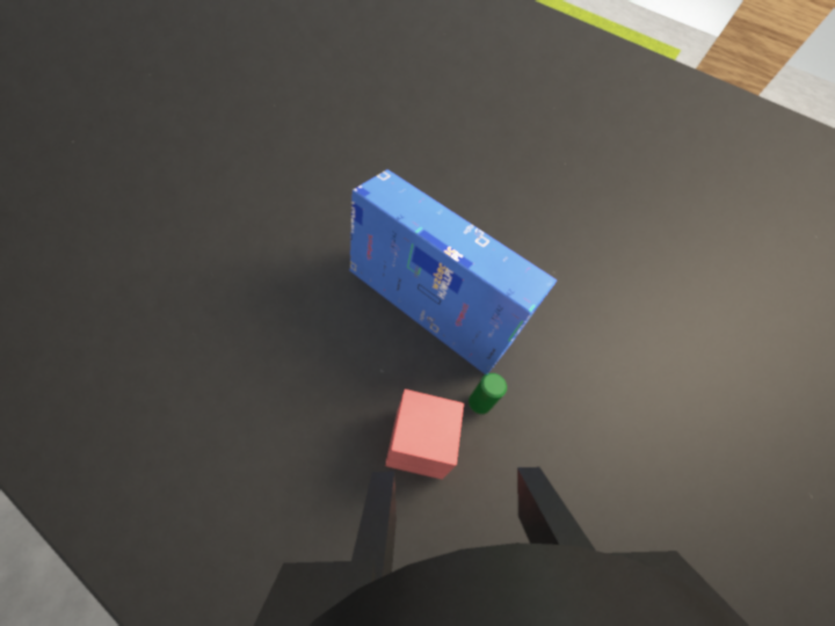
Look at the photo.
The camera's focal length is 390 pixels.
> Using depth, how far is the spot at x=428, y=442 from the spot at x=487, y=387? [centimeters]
5.3 cm.
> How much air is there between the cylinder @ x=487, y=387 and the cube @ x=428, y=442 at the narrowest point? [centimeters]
1.9 cm.
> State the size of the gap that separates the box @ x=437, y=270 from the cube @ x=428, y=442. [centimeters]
4.7 cm.
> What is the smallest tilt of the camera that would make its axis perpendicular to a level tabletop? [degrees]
36°.
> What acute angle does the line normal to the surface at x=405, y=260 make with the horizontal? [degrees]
0°.
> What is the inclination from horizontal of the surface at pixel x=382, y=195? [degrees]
0°.
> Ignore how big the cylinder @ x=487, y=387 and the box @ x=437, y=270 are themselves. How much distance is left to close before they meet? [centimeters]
1.4 cm.
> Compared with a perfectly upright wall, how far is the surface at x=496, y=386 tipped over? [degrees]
89°.
